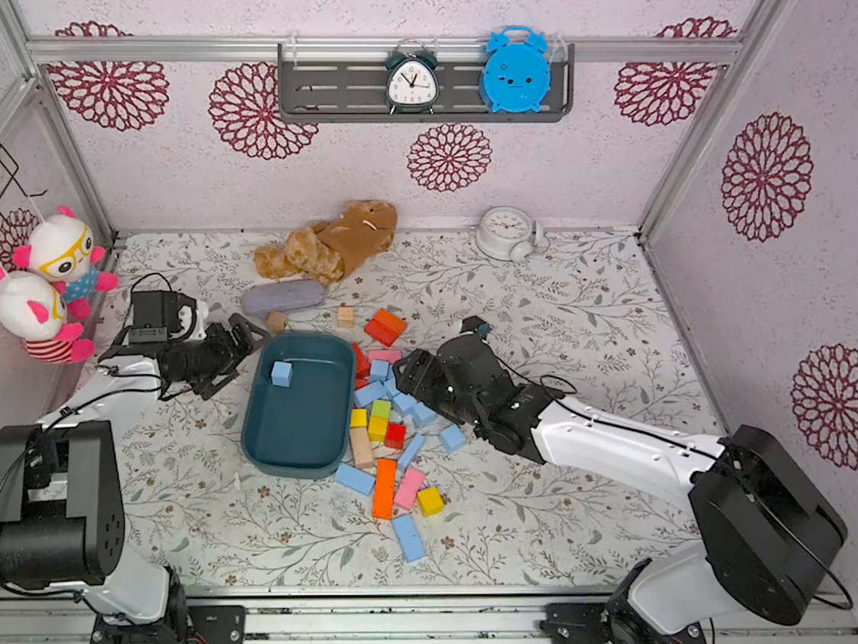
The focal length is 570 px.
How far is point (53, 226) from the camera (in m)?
0.947
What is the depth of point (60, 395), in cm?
102.6
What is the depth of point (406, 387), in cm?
80.6
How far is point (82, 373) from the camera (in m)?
1.022
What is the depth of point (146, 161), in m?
1.140
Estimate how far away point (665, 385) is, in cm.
100.5
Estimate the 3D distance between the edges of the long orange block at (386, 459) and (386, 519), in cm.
9.1
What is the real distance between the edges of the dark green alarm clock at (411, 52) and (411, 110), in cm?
9.1
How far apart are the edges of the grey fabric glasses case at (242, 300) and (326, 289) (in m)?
0.167
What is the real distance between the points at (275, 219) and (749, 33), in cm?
91.8
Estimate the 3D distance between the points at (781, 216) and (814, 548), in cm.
63.9
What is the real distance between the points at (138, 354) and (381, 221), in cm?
62.2
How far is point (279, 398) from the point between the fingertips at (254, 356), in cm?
10.6
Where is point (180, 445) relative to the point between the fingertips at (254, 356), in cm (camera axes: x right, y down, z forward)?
-12.3, 14.8, 0.9
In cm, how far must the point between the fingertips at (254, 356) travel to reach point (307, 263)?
19.9
